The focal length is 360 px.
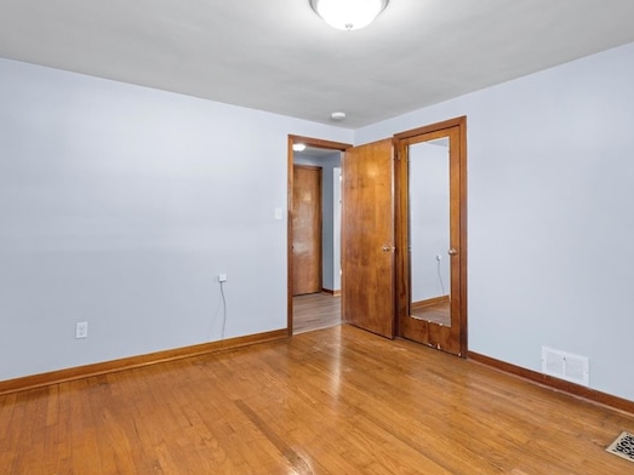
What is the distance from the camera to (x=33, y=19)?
2.09m

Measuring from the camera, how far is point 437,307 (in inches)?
138

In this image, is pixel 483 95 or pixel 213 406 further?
pixel 483 95

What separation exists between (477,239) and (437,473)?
6.44 ft

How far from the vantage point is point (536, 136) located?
8.91ft

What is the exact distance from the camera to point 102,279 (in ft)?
9.65

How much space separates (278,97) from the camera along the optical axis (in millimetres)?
3310

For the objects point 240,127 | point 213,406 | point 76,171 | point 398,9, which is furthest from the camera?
point 240,127

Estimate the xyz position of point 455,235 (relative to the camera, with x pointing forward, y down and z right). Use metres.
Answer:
(3.30, -0.02, 1.27)

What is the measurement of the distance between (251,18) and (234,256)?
84.8 inches

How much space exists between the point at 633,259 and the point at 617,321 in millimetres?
414

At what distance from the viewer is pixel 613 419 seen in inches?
86.3

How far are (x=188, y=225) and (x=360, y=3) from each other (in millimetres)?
2330

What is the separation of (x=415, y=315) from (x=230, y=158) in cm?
242

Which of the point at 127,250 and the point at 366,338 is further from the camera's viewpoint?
the point at 366,338

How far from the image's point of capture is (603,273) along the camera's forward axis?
2379 millimetres

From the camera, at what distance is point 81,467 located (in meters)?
1.83

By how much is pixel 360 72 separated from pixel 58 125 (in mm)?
2298

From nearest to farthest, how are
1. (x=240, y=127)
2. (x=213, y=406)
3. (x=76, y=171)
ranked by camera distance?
(x=213, y=406), (x=76, y=171), (x=240, y=127)

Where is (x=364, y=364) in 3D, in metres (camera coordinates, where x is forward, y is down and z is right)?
(3.11, 1.08, 0.41)

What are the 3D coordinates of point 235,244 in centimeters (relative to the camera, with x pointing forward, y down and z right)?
(360, 6, -79)

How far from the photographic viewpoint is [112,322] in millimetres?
2984

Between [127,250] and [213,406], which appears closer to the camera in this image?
[213,406]
